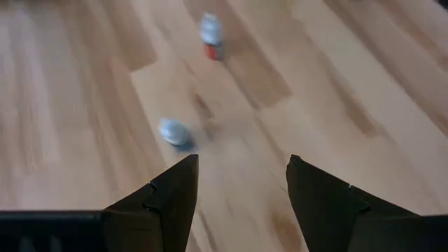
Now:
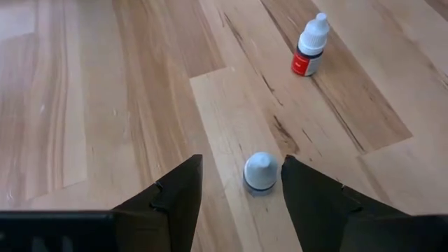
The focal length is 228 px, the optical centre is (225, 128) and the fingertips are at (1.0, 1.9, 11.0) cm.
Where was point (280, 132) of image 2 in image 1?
[200, 106]
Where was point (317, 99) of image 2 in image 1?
[227, 76]
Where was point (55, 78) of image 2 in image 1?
[22, 84]
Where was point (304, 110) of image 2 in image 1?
[217, 87]
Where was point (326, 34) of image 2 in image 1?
[220, 28]
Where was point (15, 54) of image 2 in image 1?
out of view
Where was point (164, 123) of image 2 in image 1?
[115, 111]
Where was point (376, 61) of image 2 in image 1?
[270, 42]
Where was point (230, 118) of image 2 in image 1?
[164, 101]
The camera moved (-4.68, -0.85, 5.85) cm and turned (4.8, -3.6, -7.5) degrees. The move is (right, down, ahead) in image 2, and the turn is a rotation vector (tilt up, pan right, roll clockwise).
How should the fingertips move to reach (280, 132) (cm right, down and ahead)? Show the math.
Same point in image 1: (200, 106)
Lens distortion: small
Corrected for the turn = (200, 106) rotated by (-4.8, 3.6, 7.5) degrees = (216, 123)
Shift in x = 216 - 280 = -64 px
Pixels from centre = 216 - 225 = -9 px
Depth = (focal length * move right - pixels from centre * move ahead) / shift = (228 * (-4.68) - (-9) * 5.85) / (-64) = (-1067.04 - (-52.65)) / (-64) = -1014.39 / (-64) = 15.8 cm
Right of the camera = (x - centre x) * depth / focal length = (280 - 225) * 15.8 / 228 = 3.8 cm
Down from the camera = (y - centre y) * depth / focal length = (132 - 128) * 15.8 / 228 = 0.3 cm
From the fingertips = (right, down, depth) - fingertips = (3.8, 0.3, 15.8) - (1.0, 1.9, 11.0) = (2.8, -1.6, 4.8) cm
Would closing now pinch that exact spot? no
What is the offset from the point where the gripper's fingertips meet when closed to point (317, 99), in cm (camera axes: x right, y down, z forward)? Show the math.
Same point in image 1: (227, 76)
Lens distortion: small
Corrected for the turn = (227, 76) rotated by (-4.8, 3.6, 7.5) degrees = (247, 97)
Shift in x = 247 - 317 = -70 px
Pixels from centre = 247 - 225 = 22 px
Depth = (focal length * move right - pixels from centre * move ahead) / shift = (228 * (-4.68) - 22 * 5.85) / (-70) = (-1067.04 - 128.7) / (-70) = -1195.74 / (-70) = 17.1 cm
Right of the camera = (x - centre x) * depth / focal length = (317 - 225) * 17.1 / 228 = 6.9 cm
Down from the camera = (y - centre y) * depth / focal length = (99 - 128) * 17.1 / 228 = -2.2 cm
From the fingertips = (right, down, depth) - fingertips = (6.9, -2.2, 17.1) - (1.0, 1.9, 11.0) = (5.9, -4.1, 6.1) cm
Would closing now pinch that exact spot? no
